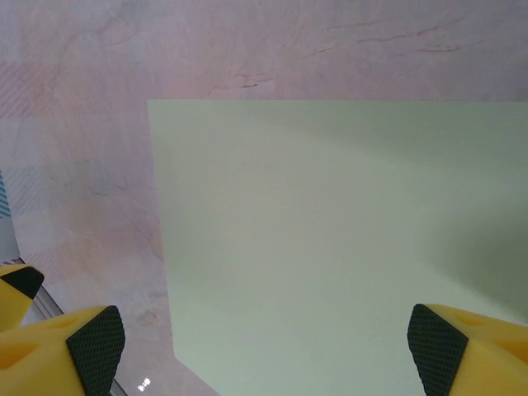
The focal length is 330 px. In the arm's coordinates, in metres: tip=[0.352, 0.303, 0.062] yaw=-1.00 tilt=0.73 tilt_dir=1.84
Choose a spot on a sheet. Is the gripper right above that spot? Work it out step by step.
Sheet: at (330, 231)
Spot straight below the gripper: (343, 263)
Error right in the picture ≈ -0.006 m
Error up in the picture ≈ 0.012 m
Picture right, in the arm's axes = (cos(yaw), sin(yaw)) = (cos(-1.00), sin(-1.00)) = (0.540, -0.841)
Picture up, in the arm's axes = (-sin(yaw), cos(yaw)) = (0.841, 0.540)
Move = error right * picture right + error up * picture up = -0.006 * (0.540, -0.841) + 0.012 * (0.841, 0.540) = (0.007, 0.012) m
Goal = tip + move = (0.352, 0.303) + (0.007, 0.012) = (0.359, 0.315) m
Distance to move = sqrt(0.007^2 + 0.012^2) = 0.014 m
Lined up (within 0.02 m)? 0.014 < 0.02, so yes
